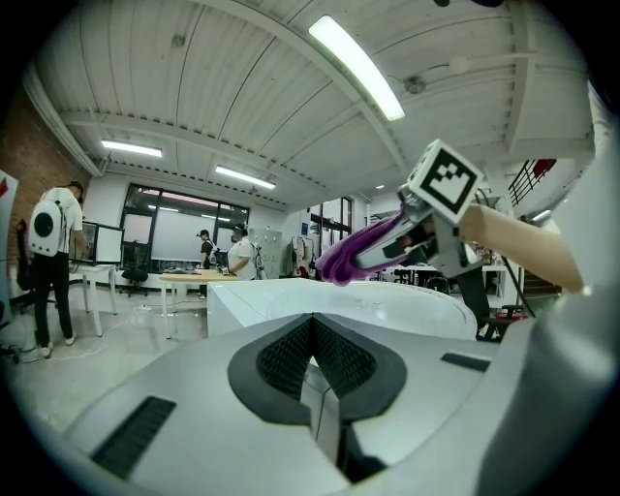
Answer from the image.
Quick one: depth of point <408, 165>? roughly 7.3 feet
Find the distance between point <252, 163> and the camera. roughly 7.7 feet
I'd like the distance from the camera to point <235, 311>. roughly 0.5 feet
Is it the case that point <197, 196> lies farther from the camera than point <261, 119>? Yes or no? yes
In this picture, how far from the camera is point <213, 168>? roughly 8.9 feet
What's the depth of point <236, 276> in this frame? roughly 6.6 feet
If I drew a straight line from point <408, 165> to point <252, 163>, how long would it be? roughly 9.4 feet
